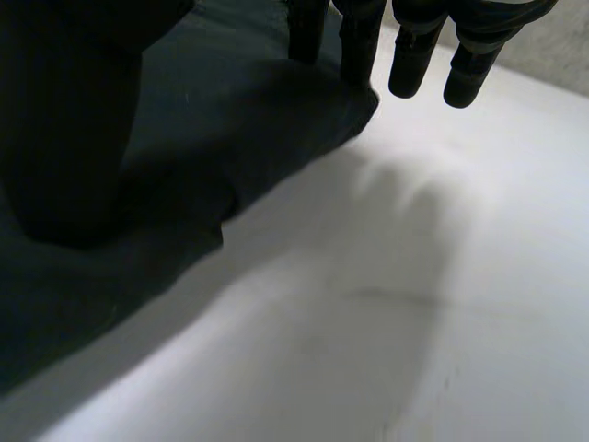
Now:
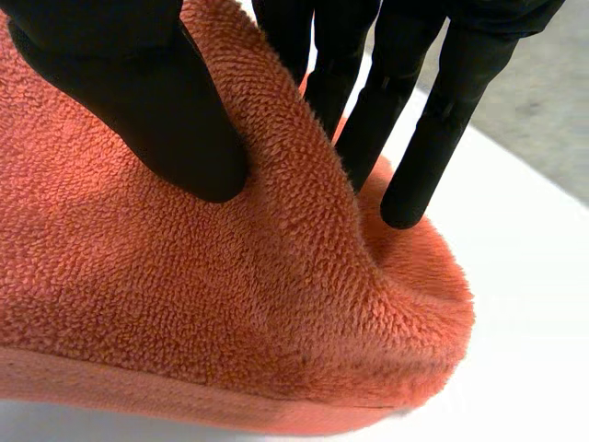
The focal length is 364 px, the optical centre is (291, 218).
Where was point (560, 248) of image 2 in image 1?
out of view
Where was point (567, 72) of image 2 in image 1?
out of view
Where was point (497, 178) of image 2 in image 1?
[553, 133]
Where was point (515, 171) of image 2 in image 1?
[583, 117]
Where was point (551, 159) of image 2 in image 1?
out of view
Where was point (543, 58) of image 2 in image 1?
out of view
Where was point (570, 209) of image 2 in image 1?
out of view
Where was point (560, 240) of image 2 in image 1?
out of view
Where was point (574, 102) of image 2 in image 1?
out of view
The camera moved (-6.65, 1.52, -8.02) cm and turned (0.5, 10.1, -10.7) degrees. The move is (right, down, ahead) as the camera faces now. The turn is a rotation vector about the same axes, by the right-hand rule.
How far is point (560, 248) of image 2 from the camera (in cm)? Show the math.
In image 1: out of view, so can't triangulate
Depth by eye ≈ 35.1 cm
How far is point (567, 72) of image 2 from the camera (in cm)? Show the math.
In image 1: out of view, so can't triangulate
Depth by eye ≈ 54.4 cm
